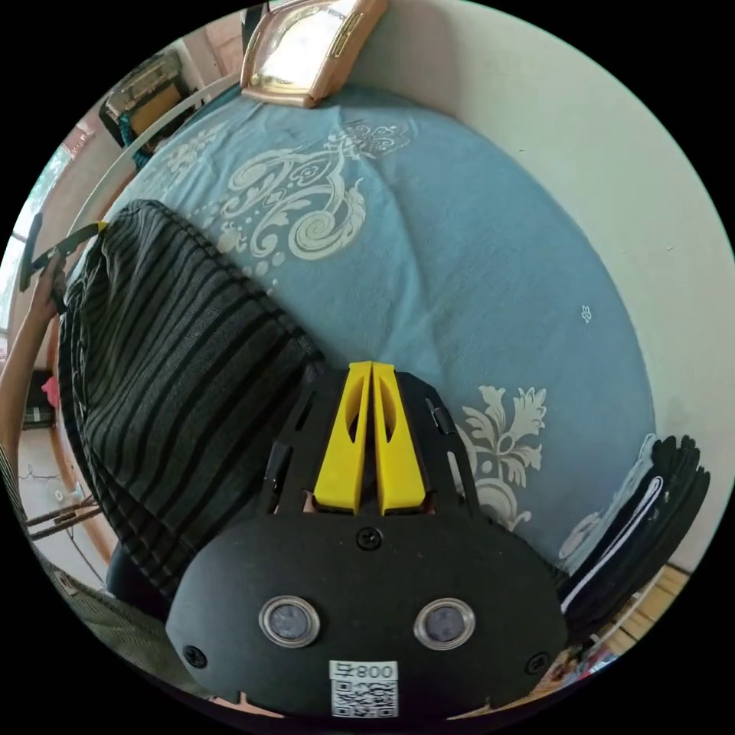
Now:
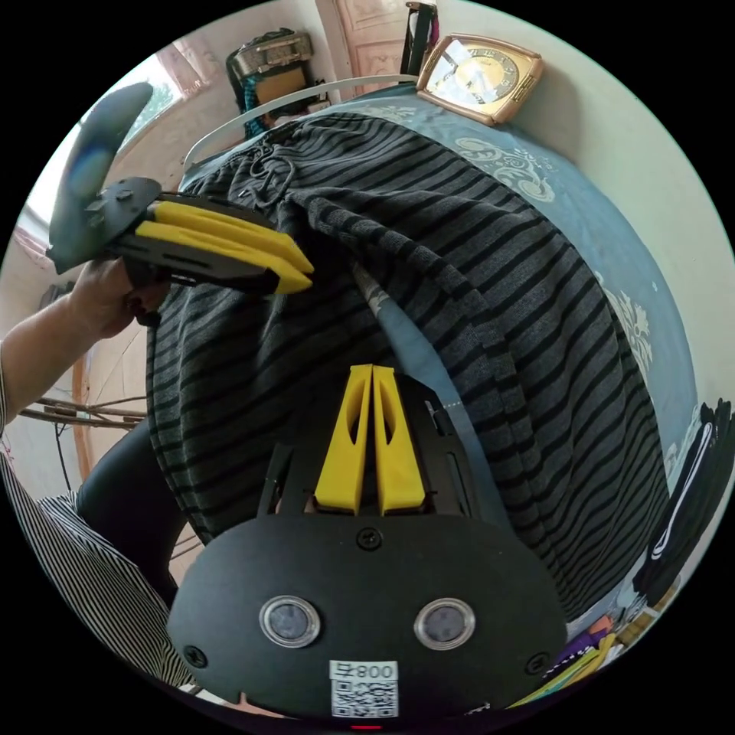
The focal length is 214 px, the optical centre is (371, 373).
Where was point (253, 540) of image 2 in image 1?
on the gripper
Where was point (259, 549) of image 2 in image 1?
on the gripper
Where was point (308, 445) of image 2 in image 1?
on the gripper
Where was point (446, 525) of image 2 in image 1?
on the gripper
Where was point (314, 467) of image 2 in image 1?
on the gripper
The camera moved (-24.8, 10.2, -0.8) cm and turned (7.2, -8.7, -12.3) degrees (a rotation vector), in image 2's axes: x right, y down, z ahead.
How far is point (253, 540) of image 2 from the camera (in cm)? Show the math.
Match in image 1: it moves with the camera, so can't triangulate
Estimated depth ≈ 4.0 cm
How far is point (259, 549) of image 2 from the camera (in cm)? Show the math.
Match in image 1: it moves with the camera, so can't triangulate
Estimated depth ≈ 3.9 cm
